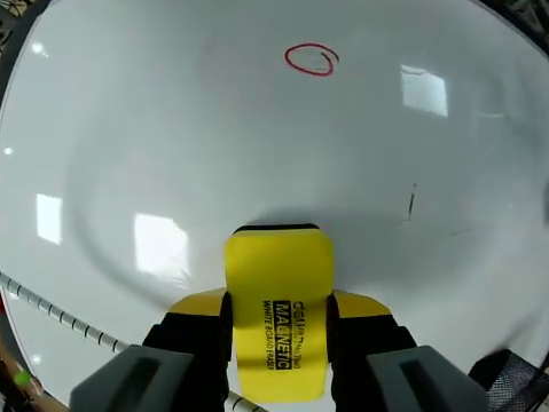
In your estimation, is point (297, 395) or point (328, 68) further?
point (328, 68)

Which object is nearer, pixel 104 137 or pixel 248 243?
pixel 248 243

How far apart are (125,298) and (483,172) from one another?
0.906 ft

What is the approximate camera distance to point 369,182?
0.132 metres

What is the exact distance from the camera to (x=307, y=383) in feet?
0.310

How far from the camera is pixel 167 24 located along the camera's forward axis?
129 mm

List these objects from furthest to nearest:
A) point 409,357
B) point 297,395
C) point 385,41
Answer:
1. point 385,41
2. point 297,395
3. point 409,357

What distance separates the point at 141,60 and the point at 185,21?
0.043 metres

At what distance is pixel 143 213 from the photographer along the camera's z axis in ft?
0.443

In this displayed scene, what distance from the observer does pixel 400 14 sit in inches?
4.91

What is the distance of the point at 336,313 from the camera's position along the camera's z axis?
8.4 cm

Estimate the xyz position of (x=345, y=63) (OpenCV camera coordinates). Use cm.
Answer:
(4.5, -9.0, 12.9)

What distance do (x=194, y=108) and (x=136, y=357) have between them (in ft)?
0.429

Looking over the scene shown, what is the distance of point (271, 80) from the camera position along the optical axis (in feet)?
0.427

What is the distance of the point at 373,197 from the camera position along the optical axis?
13.3 cm

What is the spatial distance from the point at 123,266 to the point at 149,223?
3.9cm

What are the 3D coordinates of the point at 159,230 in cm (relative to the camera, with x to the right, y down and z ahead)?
(-7.0, 1.6, 13.5)

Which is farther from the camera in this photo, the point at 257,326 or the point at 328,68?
the point at 328,68

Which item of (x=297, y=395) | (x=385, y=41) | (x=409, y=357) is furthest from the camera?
(x=385, y=41)

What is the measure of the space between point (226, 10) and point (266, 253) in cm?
16.3

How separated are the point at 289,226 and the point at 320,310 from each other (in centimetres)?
4.9

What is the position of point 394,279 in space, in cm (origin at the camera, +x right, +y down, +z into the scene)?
(7.6, 4.8, 13.5)

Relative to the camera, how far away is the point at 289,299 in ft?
0.316
